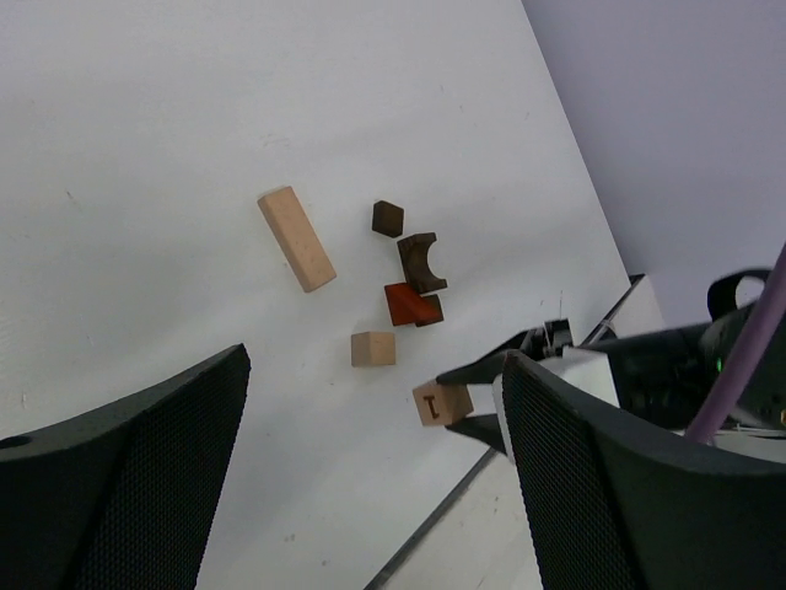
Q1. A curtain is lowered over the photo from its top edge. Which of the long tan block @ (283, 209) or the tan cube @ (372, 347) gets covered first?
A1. the long tan block

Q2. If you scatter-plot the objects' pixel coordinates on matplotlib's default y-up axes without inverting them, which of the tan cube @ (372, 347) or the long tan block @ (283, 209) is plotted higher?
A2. the tan cube

